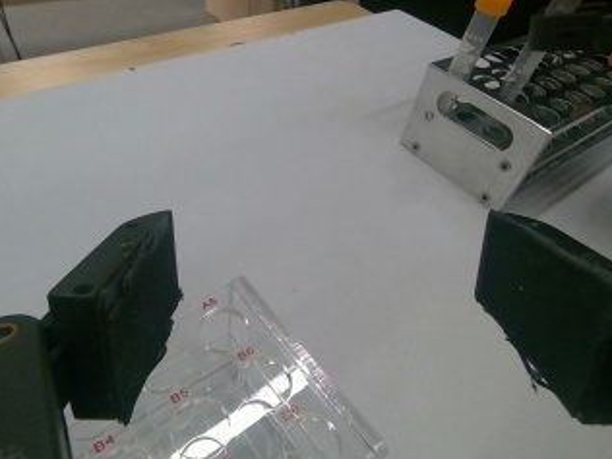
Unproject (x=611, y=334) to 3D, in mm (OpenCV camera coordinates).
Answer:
(48, 16, 68)

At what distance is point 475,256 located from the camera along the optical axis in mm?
290

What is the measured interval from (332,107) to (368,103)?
4.0 centimetres

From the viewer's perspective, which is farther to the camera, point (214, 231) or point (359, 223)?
point (359, 223)

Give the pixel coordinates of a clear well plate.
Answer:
[262, 384]

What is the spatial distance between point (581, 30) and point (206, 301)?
0.967 feet

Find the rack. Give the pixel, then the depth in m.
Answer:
(473, 144), 0.316 m

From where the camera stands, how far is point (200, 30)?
51.6cm

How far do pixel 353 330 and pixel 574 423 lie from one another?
11.9 cm

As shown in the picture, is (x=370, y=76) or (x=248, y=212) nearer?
(x=248, y=212)

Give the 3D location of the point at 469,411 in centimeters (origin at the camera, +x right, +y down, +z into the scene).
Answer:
(8.2, 9.2, 21.5)

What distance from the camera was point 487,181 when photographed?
0.319m

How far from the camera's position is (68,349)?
6.3cm

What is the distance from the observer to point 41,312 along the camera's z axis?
213mm

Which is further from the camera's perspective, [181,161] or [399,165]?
[399,165]

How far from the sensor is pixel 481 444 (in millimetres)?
204

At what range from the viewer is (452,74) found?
31.1 cm

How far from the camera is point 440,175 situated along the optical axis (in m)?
0.348

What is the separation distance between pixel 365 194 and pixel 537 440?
18.2cm
